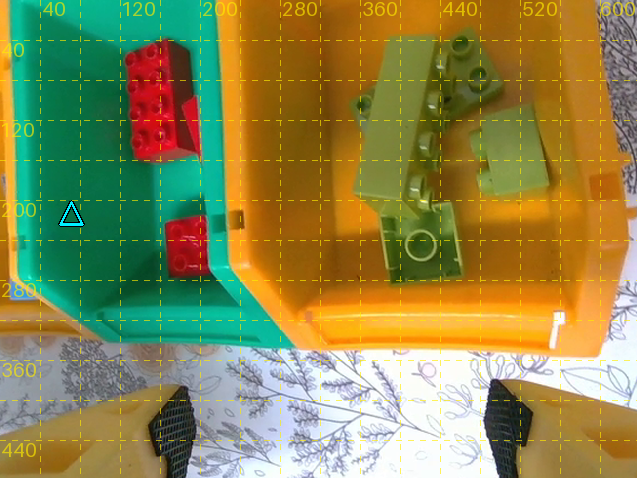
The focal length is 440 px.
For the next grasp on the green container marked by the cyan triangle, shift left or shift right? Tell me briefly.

Going by the photo, left.

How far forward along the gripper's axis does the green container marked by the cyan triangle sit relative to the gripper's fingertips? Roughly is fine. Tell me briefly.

About 5 inches, forward only.

